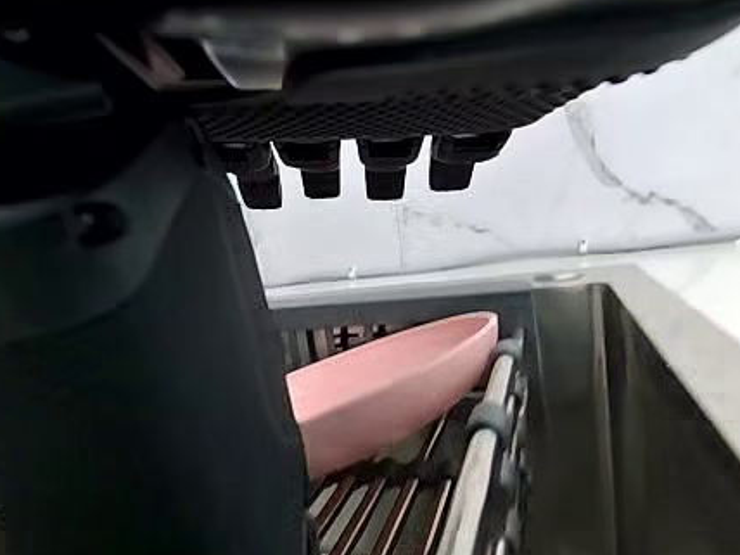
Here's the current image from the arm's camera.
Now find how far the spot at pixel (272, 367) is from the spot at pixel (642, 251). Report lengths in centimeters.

That's roughly 45cm.

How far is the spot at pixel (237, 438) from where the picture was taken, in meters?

0.06m or so.

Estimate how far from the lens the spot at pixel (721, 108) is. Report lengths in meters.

Estimated at 0.42m.

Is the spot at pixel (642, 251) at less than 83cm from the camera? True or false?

True.

